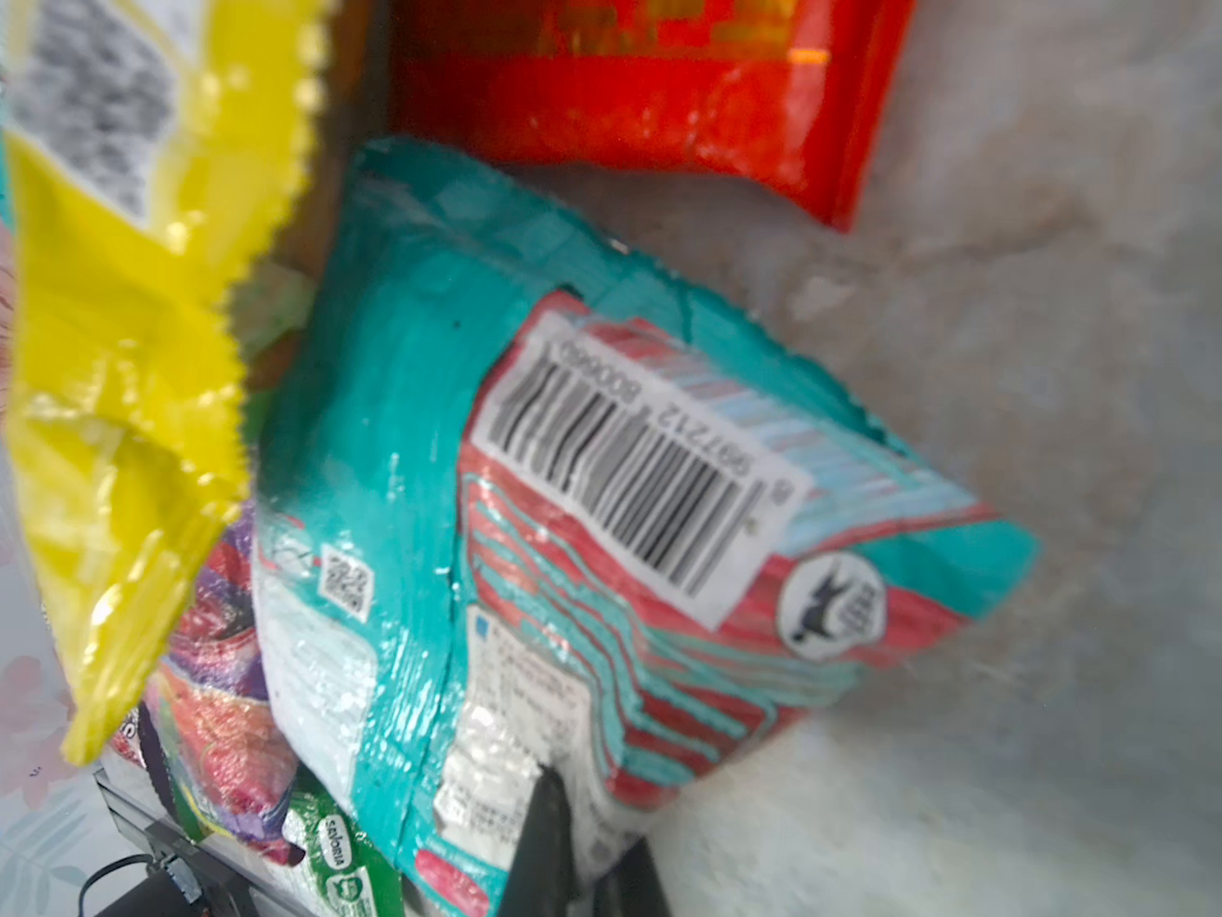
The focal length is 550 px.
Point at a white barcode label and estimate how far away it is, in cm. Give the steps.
Pixel: (681, 493)
Endpoints: (501, 376), (766, 557)
Size in pixels = √((766 − 501)² + (557 − 376)²) = 321 px
True size ≈ 3.5 cm
Distance = focal length × true size ÷ size in pixels = 550 × 3.5 ÷ 321 = 6.0 cm
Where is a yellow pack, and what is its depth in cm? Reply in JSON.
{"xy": [162, 97], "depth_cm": 5.2}
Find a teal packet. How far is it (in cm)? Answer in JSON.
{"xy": [604, 541], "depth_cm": 6.0}
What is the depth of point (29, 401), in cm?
7.0
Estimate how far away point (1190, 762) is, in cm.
7.1
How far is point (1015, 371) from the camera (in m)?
0.069
